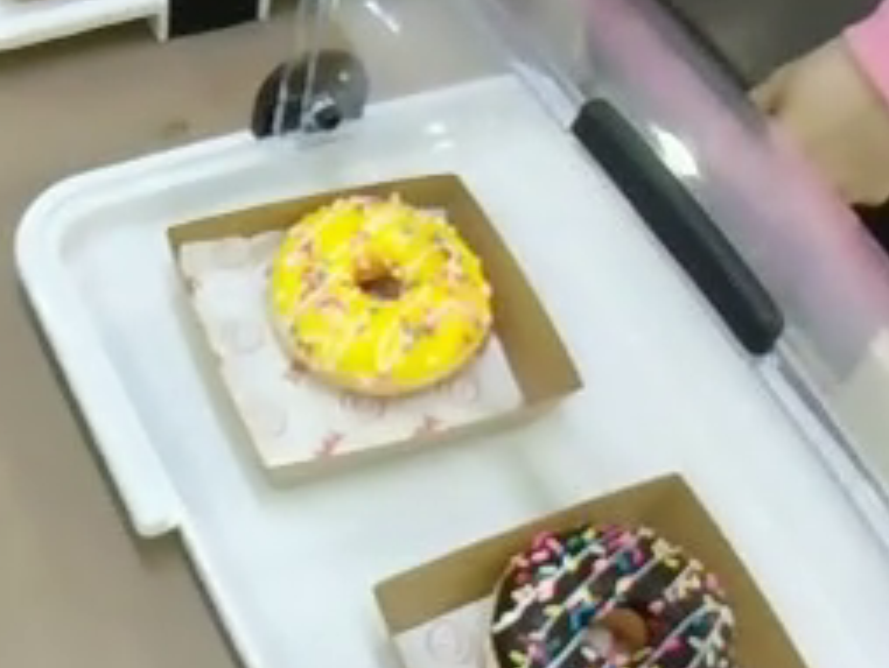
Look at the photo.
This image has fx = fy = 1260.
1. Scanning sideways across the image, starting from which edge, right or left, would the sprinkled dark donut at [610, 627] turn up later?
Left.
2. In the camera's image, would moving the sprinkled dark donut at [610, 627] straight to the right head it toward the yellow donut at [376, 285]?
No.
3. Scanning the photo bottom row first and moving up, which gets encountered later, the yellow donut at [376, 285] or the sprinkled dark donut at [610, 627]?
The yellow donut.
